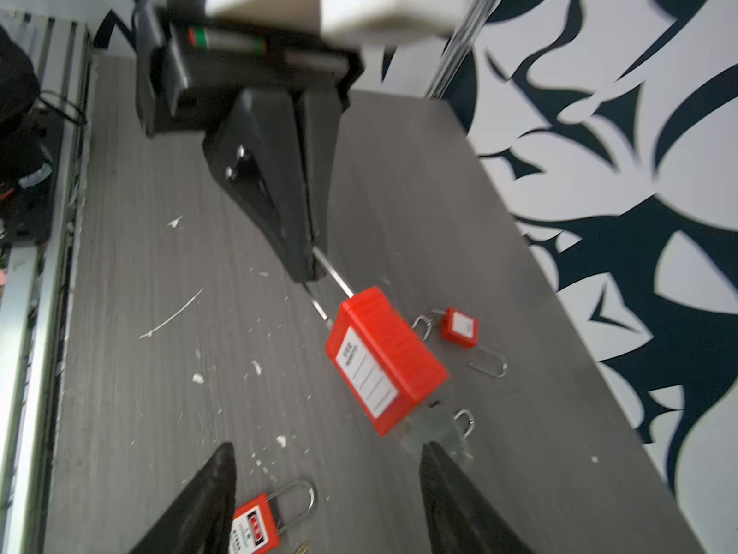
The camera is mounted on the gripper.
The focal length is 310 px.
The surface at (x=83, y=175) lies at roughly 352 mm from the camera.
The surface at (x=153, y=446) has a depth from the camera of 263 mm.
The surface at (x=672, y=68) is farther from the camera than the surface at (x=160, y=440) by 214 mm.
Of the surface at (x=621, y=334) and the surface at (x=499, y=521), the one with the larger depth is the surface at (x=621, y=334).
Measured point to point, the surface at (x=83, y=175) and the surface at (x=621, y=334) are 808 mm apart.
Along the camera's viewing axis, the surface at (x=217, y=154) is 150 mm out.
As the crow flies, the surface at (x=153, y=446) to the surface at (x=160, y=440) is 7 mm.
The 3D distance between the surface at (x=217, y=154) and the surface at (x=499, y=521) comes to 169 mm.
